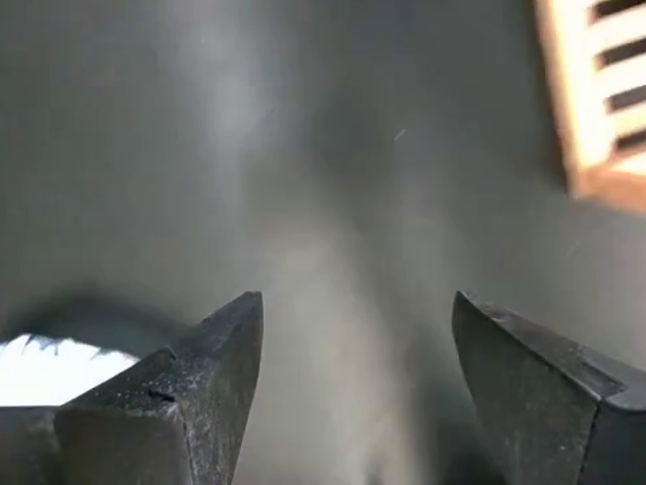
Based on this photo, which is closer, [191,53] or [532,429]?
[532,429]

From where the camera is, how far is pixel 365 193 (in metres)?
0.279

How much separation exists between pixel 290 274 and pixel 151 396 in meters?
0.231

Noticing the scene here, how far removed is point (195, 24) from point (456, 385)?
0.290m

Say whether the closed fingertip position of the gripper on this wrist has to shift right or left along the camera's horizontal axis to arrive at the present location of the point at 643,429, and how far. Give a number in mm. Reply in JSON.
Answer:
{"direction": "right", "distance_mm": 27}

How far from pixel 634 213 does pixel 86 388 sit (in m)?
0.353

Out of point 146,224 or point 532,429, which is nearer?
point 532,429

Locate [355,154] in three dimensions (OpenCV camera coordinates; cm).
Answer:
(2.0, -5.5, 27.3)

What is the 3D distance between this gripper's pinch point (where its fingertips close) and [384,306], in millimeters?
192

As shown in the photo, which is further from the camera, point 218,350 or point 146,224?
point 146,224

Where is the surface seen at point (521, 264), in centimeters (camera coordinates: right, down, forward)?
(13.2, 1.5, 29.1)

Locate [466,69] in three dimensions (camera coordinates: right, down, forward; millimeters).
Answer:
(86, -104, 263)

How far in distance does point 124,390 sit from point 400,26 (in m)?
0.255

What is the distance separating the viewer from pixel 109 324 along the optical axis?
299 millimetres

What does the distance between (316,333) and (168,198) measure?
131 millimetres

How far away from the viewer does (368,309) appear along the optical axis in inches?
11.71

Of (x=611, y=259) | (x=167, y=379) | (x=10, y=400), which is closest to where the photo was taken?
(x=167, y=379)

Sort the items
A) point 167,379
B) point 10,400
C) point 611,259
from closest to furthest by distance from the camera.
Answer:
point 167,379
point 10,400
point 611,259

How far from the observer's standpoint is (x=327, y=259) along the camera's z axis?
0.289 m

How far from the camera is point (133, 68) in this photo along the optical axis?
261mm

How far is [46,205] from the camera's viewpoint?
0.917ft

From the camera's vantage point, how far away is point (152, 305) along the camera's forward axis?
11.62 inches

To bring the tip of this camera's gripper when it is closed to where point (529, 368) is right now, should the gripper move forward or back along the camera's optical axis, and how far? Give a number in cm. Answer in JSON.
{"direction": "back", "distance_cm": 3.5}

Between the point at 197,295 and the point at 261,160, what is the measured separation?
9.9 centimetres

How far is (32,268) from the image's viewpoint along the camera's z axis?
289mm

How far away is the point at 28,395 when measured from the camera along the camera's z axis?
244 millimetres

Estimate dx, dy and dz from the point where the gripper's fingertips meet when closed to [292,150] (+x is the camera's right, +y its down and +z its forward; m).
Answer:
(-0.030, -0.075, 0.164)
